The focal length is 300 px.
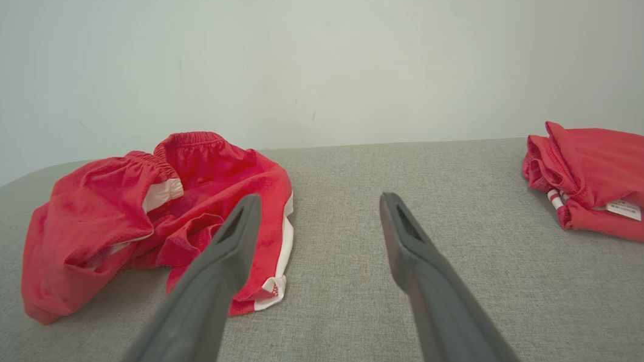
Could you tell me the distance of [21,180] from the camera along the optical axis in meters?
0.52

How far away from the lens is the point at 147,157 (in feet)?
0.91

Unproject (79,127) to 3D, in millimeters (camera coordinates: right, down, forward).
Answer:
(-599, -131, 731)

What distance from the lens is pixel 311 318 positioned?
20.4 cm

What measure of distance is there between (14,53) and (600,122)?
4.125ft

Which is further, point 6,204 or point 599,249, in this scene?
point 6,204

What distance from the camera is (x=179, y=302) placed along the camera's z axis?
68 millimetres

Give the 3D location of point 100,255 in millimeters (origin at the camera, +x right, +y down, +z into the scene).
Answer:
(-148, 50, 201)

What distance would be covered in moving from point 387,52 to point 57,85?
0.75m

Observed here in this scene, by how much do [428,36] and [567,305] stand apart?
46.7 centimetres

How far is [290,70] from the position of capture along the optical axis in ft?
1.90

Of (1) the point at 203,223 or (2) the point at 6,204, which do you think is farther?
(2) the point at 6,204

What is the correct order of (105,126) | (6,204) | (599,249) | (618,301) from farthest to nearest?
(105,126) → (6,204) → (599,249) → (618,301)

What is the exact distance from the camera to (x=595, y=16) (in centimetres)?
45.2

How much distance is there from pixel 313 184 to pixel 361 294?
0.16 m

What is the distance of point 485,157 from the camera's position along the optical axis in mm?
370

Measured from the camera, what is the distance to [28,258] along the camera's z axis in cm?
22.8

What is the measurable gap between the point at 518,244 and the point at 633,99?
529mm

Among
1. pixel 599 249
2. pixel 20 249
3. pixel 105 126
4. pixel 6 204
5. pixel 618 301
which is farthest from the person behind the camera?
pixel 105 126

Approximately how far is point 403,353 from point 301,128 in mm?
514

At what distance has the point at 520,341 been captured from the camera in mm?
174

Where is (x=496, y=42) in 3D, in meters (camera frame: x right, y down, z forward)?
(0.303, -0.242, 0.498)

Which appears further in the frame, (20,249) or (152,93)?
(152,93)
